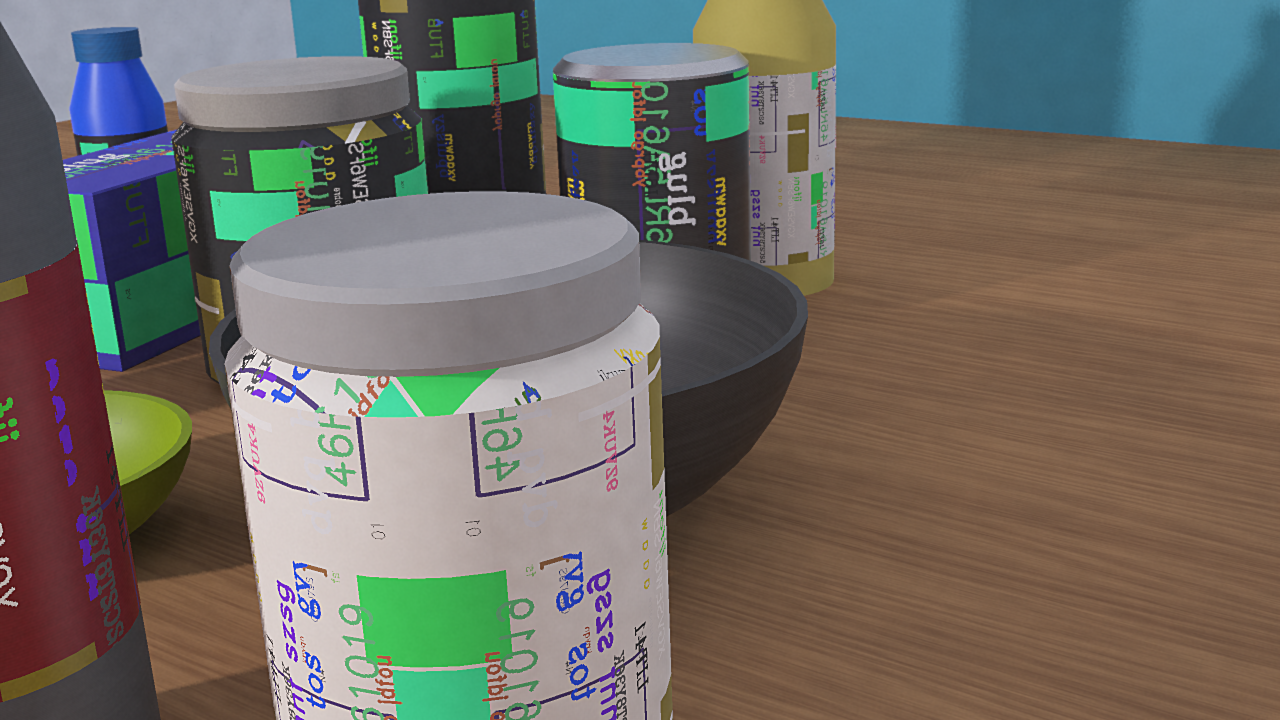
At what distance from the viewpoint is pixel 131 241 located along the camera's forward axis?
1.768ft

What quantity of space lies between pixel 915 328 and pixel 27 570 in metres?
0.38

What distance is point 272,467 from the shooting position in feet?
0.78

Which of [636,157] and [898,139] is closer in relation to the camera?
[636,157]

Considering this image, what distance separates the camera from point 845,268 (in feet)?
2.10

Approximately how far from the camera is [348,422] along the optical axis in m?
0.23

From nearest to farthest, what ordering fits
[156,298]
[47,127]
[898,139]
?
[47,127], [156,298], [898,139]

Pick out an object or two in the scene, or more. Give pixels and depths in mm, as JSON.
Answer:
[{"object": "jar", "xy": [454, 461], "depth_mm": 228}]

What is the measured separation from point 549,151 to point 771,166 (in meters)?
0.38

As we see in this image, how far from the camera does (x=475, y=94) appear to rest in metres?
0.59

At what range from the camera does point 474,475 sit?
0.752ft

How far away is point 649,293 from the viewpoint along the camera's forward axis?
0.47 m

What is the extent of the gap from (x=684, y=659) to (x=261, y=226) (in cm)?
23.0

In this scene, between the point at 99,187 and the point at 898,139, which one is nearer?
the point at 99,187

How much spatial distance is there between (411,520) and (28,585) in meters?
0.07

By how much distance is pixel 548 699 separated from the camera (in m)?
0.25

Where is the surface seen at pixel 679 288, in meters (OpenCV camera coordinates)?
(0.013, -0.023, 0.459)

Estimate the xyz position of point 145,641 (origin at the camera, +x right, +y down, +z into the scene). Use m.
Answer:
(-0.101, 0.057, 0.285)
